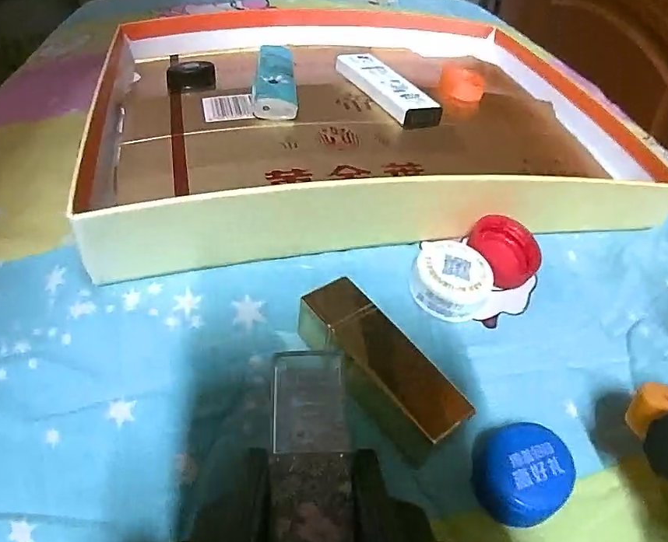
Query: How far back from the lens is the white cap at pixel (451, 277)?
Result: 164 millimeters.
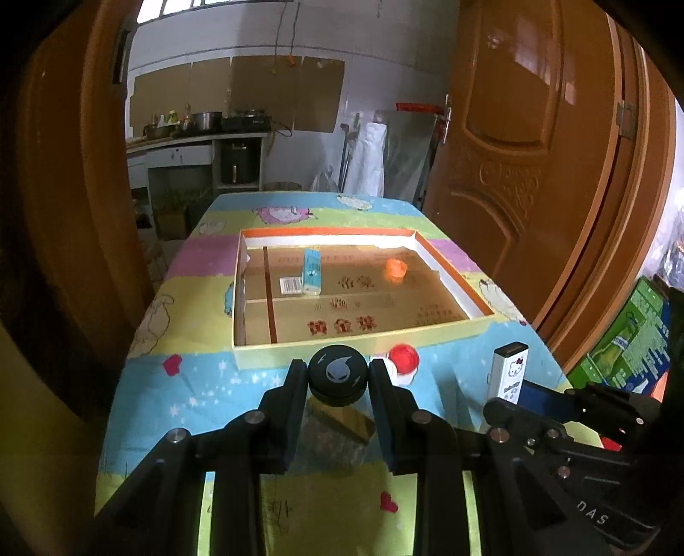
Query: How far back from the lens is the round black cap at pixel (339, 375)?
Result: 119 millimeters.
